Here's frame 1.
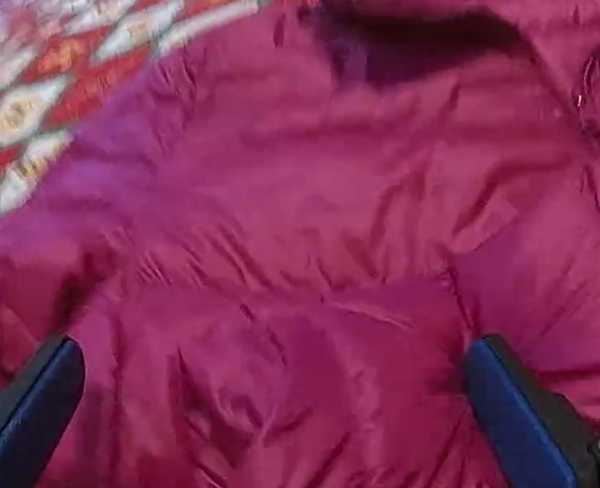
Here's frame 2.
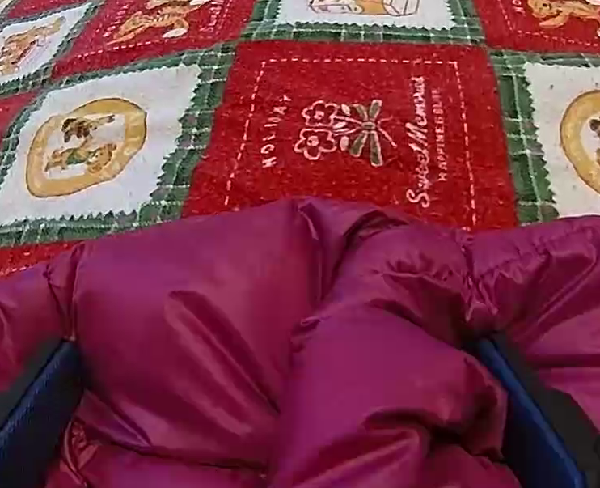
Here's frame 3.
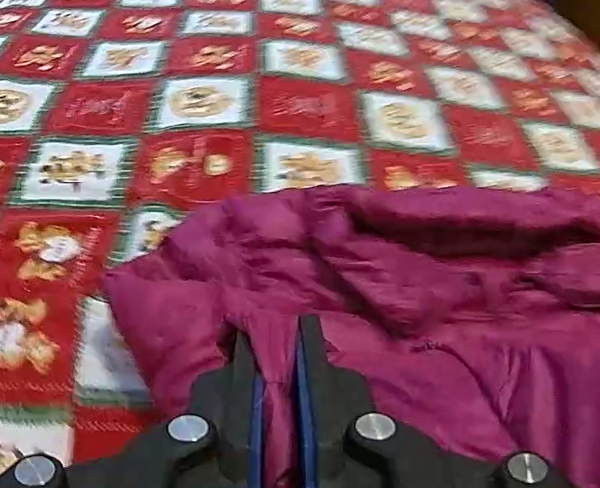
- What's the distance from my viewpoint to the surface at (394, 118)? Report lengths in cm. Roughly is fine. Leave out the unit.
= 47
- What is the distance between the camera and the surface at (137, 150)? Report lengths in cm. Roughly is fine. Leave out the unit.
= 39
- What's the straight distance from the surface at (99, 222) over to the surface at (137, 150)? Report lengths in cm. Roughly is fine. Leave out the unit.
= 8
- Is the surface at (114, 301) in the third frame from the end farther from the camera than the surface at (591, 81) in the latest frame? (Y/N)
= N
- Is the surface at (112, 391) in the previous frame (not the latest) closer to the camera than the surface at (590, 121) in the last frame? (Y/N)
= Y
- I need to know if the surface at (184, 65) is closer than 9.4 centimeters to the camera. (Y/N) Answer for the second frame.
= N
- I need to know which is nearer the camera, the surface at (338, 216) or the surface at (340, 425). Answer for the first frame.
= surface at (340, 425)
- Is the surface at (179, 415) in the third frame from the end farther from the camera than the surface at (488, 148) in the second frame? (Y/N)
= N
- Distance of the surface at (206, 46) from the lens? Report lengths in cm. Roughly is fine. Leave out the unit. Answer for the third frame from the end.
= 23
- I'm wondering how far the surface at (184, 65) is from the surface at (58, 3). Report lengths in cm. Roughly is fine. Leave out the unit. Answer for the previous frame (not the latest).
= 15
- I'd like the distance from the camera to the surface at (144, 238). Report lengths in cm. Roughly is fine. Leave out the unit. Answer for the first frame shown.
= 15
